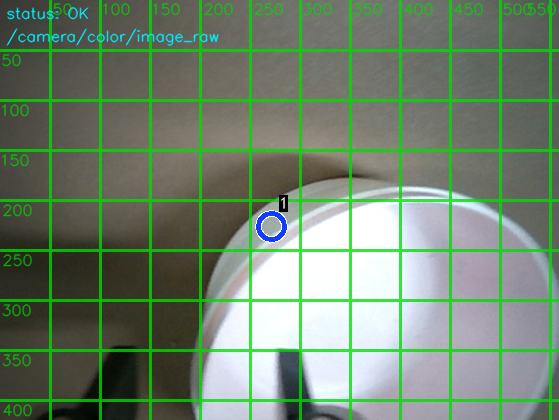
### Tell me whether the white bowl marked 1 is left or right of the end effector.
Right

